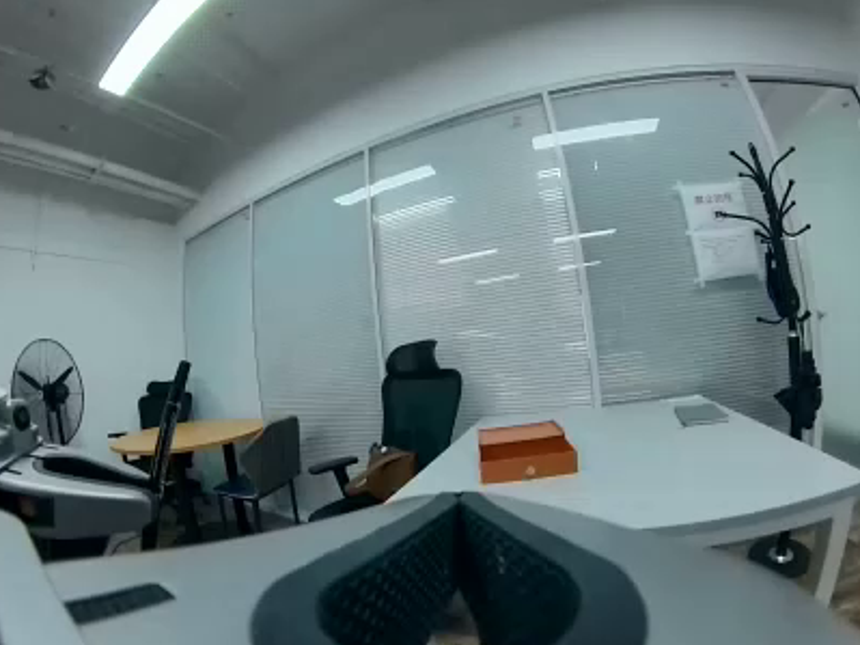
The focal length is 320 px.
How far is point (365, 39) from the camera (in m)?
2.009
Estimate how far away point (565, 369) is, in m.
1.482
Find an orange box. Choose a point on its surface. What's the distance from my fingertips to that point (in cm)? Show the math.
Where the fingertips would meet: pixel (436, 480), depth ~ 10.7 cm
Orange box: pixel (546, 460), depth ~ 73.8 cm
Forward = object depth - fingertip depth = 73.8 - 10.7 = 63.1 cm
Right of the fingertips ~ 22.4 cm
Down from the fingertips ~ 26.9 cm
Distance = sqrt(forward**2 + right**2 + down**2) = sqrt(63.1**2 + 22.4**2 + 26.9**2) = 72.2 cm
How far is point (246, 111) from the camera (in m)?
2.435
